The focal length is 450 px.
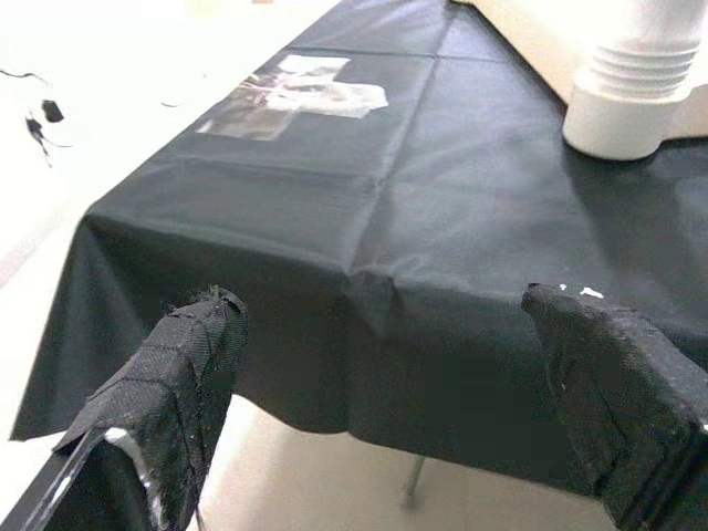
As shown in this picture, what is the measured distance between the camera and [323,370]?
25.9 cm

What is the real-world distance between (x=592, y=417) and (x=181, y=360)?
2.75 inches

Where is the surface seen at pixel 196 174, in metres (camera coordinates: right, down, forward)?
(-0.104, -0.061, 0.292)

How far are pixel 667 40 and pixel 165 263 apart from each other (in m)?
0.303

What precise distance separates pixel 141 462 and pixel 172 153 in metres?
0.291

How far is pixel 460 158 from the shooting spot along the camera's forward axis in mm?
294

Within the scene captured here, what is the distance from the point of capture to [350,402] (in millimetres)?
264

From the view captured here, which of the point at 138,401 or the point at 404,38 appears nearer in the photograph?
the point at 138,401

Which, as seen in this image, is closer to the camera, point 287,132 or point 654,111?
point 654,111

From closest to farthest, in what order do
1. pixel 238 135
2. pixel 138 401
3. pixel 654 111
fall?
pixel 138 401
pixel 654 111
pixel 238 135

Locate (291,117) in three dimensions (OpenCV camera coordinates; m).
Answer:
(-0.049, -0.116, 0.345)

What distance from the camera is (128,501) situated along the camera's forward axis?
60mm

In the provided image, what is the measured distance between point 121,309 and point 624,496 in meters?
0.281

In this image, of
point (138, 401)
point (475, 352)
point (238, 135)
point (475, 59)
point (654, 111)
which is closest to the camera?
point (138, 401)

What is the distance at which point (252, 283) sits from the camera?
0.805 feet

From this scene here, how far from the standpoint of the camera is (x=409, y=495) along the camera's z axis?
775mm

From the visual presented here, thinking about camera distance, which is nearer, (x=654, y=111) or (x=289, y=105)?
(x=654, y=111)

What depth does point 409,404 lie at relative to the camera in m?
0.246

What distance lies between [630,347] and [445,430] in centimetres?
19.3

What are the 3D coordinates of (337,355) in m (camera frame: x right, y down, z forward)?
(-0.010, 0.048, 0.247)

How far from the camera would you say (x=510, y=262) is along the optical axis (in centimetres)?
22.3

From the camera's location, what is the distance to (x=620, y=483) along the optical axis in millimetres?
70
